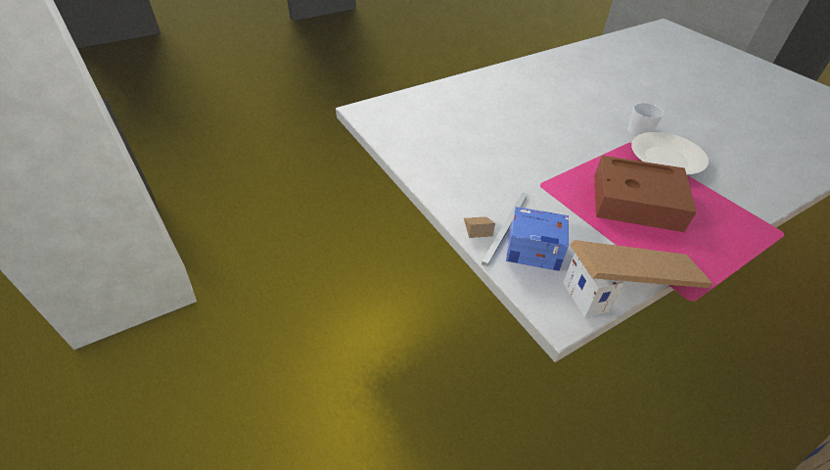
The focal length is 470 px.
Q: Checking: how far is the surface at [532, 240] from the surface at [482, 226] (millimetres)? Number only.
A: 100
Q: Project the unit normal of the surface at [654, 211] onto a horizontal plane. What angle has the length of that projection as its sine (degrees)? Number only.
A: 90
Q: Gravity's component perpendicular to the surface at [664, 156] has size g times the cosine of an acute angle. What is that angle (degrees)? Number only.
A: 0
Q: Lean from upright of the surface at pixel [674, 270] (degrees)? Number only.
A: 68
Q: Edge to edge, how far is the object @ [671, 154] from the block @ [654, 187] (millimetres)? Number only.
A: 20
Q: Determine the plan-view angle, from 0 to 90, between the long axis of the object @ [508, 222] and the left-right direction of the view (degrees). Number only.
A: 62
